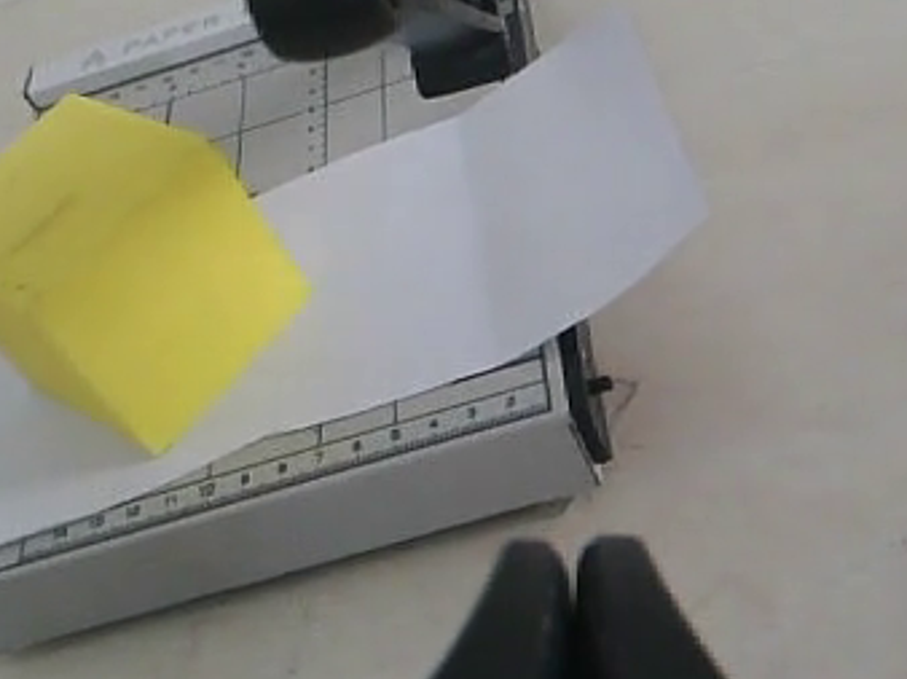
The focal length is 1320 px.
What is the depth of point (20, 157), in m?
0.348
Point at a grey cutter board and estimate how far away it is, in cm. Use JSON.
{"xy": [487, 444], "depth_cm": 32.1}
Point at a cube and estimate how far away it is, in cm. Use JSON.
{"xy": [111, 253], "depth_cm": 31.8}
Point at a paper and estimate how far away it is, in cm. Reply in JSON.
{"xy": [473, 234], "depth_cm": 36.7}
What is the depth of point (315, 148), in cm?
41.8
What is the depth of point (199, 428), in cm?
34.8
